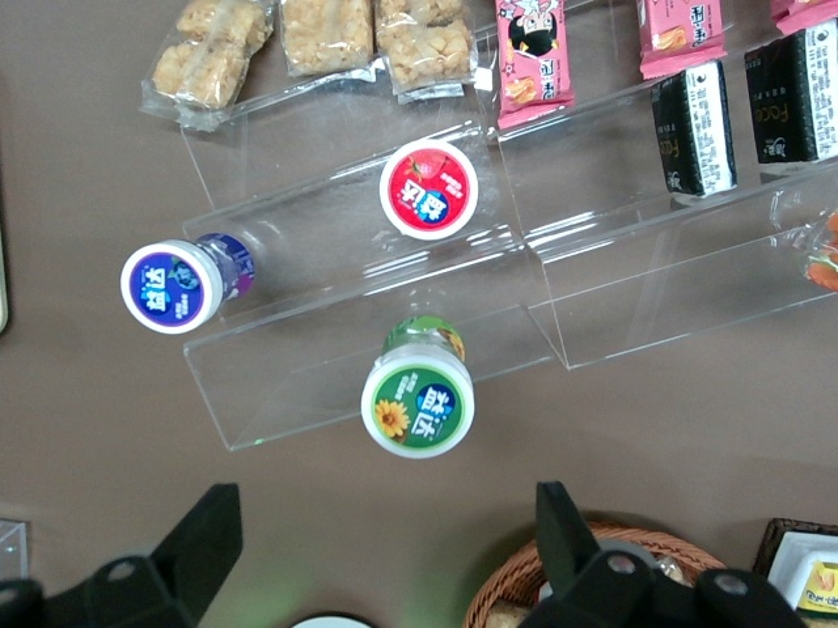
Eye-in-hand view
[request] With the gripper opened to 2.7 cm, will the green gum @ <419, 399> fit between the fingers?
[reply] no
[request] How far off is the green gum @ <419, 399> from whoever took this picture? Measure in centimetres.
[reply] Estimated at 24.2 cm.
